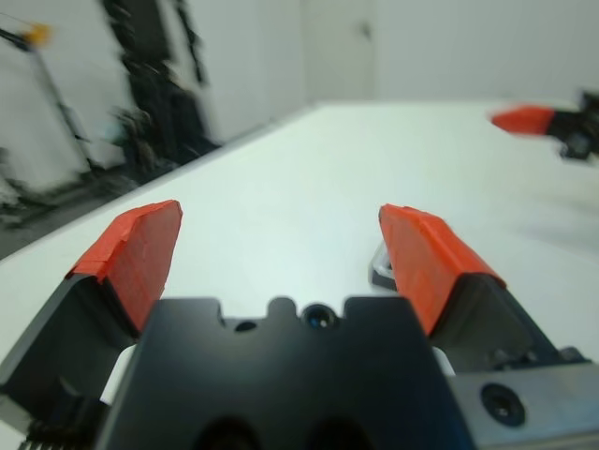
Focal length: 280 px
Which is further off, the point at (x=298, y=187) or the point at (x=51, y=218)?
point at (x=51, y=218)
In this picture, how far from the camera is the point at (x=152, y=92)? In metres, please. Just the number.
1.63
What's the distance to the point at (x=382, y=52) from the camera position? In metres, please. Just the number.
2.40
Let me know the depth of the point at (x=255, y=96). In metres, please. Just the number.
2.95
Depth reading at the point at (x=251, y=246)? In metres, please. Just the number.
0.38
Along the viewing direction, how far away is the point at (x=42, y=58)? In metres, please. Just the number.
2.21
